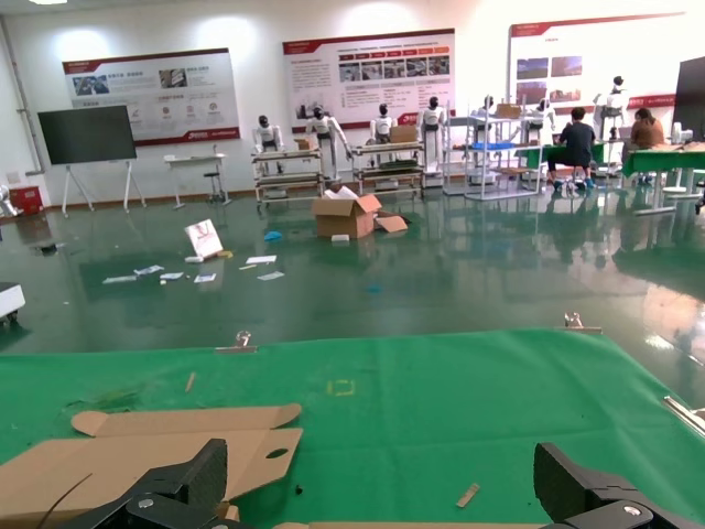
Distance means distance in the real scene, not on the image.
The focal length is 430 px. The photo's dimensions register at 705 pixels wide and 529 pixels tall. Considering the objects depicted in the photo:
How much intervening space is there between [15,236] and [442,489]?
21.123 feet

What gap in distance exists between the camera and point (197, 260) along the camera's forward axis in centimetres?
399.5

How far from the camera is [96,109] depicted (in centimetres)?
609.2

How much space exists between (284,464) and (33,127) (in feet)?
24.853

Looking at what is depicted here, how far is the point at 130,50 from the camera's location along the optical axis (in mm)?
5977

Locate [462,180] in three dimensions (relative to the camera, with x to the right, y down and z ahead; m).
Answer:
(1.679, -1.364, 6.763)

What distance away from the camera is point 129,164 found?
20.857ft

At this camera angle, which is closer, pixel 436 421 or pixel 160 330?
pixel 436 421

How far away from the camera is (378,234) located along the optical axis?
460.5 centimetres

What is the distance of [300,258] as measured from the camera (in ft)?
12.948

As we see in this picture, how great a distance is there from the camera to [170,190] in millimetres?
6590

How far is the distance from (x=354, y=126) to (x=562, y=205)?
3.152 m

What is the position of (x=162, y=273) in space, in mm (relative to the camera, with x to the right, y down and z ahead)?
(-1642, 56, 3671)

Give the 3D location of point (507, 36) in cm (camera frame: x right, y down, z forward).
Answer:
(220.1, -332.9, 618.2)

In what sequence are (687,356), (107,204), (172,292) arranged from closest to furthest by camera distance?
(687,356) < (172,292) < (107,204)

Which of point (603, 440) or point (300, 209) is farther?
point (300, 209)

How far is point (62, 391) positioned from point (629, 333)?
2.659 m

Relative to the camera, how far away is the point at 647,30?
5975mm

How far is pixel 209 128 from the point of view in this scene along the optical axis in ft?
20.976

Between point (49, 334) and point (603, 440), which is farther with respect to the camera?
point (49, 334)

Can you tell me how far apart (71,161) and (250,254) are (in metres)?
4.041

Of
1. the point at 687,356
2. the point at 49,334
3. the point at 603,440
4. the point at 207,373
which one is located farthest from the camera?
the point at 49,334

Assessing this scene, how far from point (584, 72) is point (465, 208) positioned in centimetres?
282.2
